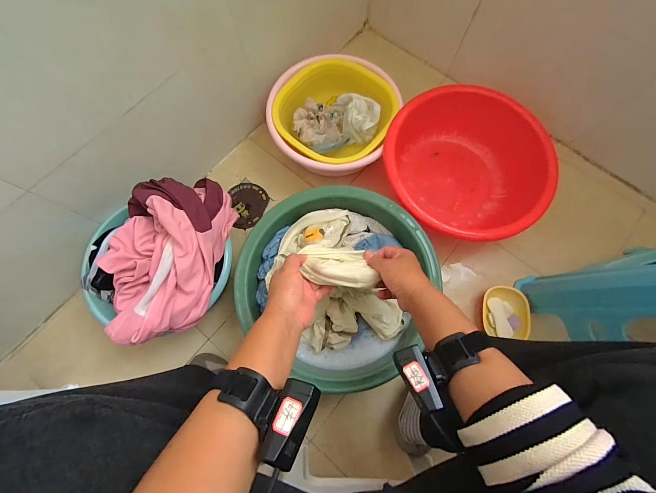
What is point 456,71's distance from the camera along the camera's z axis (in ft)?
2.727

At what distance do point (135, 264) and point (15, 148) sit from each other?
0.744 ft

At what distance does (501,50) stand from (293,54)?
574 millimetres

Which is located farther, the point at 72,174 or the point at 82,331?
the point at 82,331

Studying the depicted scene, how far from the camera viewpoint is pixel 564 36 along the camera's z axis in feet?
2.216

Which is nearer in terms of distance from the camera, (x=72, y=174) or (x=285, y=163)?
(x=72, y=174)

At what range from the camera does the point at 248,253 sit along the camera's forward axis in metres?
0.540

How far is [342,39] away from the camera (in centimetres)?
86.5

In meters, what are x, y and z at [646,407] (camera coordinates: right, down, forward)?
(0.270, 0.136, 0.241)

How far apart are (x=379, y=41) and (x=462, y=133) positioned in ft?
1.337

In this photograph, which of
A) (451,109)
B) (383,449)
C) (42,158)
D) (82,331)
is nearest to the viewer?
(42,158)

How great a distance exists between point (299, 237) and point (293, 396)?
35.1cm

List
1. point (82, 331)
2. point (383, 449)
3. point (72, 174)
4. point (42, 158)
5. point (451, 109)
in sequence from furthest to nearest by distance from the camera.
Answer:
point (451, 109) > point (82, 331) > point (383, 449) > point (72, 174) > point (42, 158)

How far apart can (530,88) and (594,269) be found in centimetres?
52.6

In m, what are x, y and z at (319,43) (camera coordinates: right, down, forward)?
(-0.026, -0.594, 0.834)

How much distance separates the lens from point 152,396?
358mm

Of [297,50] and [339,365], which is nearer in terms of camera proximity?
[339,365]

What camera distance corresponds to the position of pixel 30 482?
0.194 metres

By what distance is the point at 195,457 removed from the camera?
21.8 cm

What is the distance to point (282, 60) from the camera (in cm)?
81.2

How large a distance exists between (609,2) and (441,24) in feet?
1.122

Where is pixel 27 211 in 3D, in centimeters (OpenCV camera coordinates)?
(-49.8, -5.8, 47.0)

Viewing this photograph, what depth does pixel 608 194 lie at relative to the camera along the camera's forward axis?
0.746 meters
